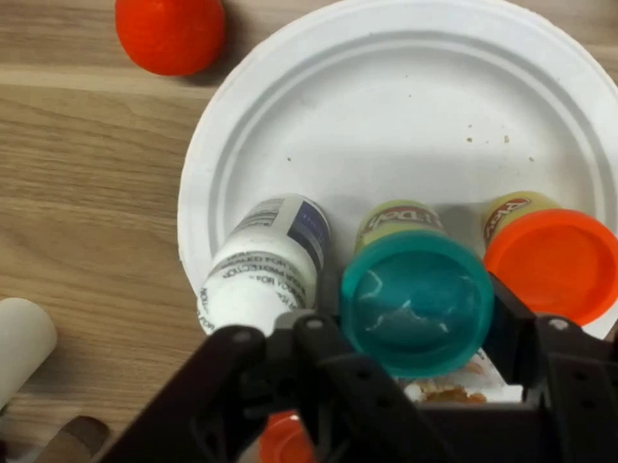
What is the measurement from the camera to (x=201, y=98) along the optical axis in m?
0.237

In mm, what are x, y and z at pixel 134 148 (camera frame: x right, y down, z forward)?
(-93, -44, 253)

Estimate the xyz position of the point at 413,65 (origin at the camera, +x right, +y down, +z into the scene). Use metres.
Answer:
(0.047, -0.074, 0.209)

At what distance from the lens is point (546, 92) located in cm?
19.5

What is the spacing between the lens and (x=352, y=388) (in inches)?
3.58

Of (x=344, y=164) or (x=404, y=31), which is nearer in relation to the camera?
(x=404, y=31)

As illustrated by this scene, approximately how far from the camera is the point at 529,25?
0.596 ft

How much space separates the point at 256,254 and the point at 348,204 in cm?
7.9

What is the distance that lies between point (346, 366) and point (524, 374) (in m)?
0.058

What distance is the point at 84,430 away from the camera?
321 millimetres

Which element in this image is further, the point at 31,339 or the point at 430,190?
the point at 31,339

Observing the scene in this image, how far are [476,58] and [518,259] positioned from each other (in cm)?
8.6

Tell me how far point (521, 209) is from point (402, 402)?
13.8cm

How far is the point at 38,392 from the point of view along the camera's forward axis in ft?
1.085

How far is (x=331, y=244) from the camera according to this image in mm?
251

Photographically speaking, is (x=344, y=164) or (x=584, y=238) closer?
(x=584, y=238)

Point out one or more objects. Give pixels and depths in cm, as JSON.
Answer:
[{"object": "orange-lidded pot", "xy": [557, 266], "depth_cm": 18.1}, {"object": "white bottle", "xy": [270, 256], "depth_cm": 17.8}, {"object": "green-lidded pot", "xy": [421, 289], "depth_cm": 15.7}]

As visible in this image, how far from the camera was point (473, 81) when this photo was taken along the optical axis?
8.18 inches
